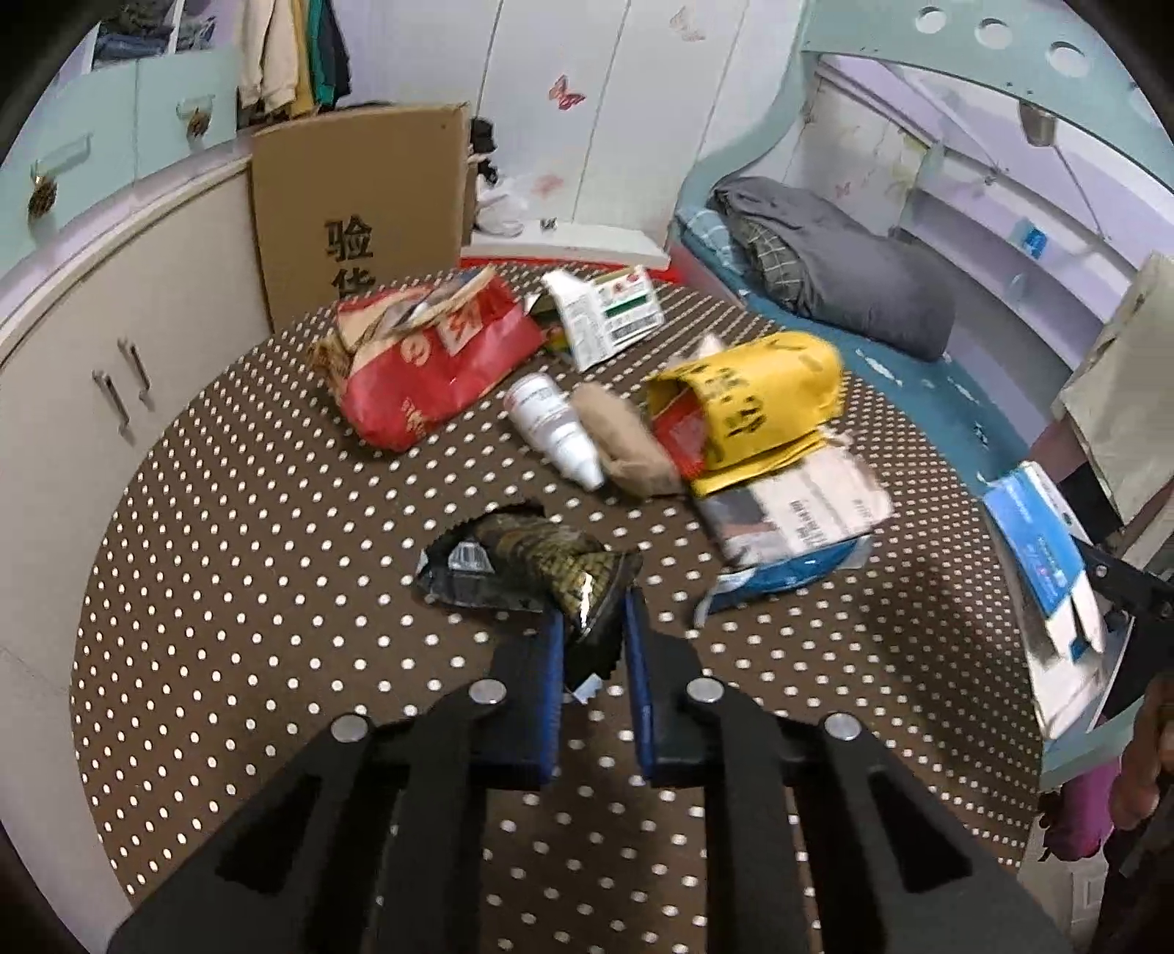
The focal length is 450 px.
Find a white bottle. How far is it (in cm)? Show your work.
Pixel: (555, 430)
Edge pixels: (521, 378), (590, 491)
Apparent size = sqrt((590 - 521)**2 + (491 - 378)**2) = 132 px
True size ~ 6.0 cm
Depth = focal length * true size / apparent size = 450 * 6.0 / 132 = 20.5 cm
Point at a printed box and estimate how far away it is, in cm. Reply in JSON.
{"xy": [610, 316], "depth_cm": 26.1}
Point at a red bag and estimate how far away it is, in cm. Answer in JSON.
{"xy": [434, 368], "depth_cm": 20.6}
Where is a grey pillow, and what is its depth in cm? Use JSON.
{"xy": [830, 279], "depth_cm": 106.6}
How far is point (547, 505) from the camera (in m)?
0.191
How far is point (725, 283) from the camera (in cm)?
125.0
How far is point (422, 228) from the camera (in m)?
0.767
